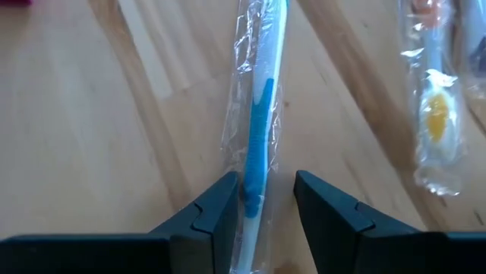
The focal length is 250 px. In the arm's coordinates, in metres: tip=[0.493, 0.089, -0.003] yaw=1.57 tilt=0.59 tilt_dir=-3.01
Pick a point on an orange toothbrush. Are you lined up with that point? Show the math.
Orange toothbrush: pixel (436, 114)
Where the gripper would land: (271, 178)
Error right in the image ≈ 0.076 m
Error up in the image ≈ 0.029 m
Image right, in the arm's axes = (cos(yaw), sin(yaw)) = (cos(1.57), sin(1.57)) = (0.001, 1.000)
Image up, in the arm's axes = (-sin(yaw), cos(yaw)) = (-1.000, 0.001)
Move = error right · image right + error up · image up = 0.076 · (0.001, 1.000) + 0.029 · (-1.000, 0.001) = (-0.029, 0.076) m
Target = tip + move = (0.493, 0.089) + (-0.029, 0.076) = (0.464, 0.165) m
Length of the move = √((-0.029)² + 0.076²) = 0.081 m
Lined up (within 0.02 m)? 0.081 ≥ 0.02, so no
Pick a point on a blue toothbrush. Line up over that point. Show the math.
Blue toothbrush: pixel (258, 121)
Where the gripper would land: (271, 178)
Error right in the image ≈ -0.005 m
Error up in the image ≈ 0.024 m
Image right, in the arm's axes = (cos(yaw), sin(yaw)) = (cos(1.57), sin(1.57)) = (0.001, 1.000)
Image up, in the arm's axes = (-sin(yaw), cos(yaw)) = (-1.000, 0.001)
Move = error right · image right + error up · image up = -0.005 · (0.001, 1.000) + 0.024 · (-1.000, 0.001) = (-0.024, -0.005) m
Target = tip + move = (0.493, 0.089) + (-0.024, -0.005) = (0.469, 0.084) m
Length of the move = √((-0.024)² + (-0.005)²) = 0.025 m
Lined up before moving (within 0.02 m)? 0.025 ≥ 0.02, so no
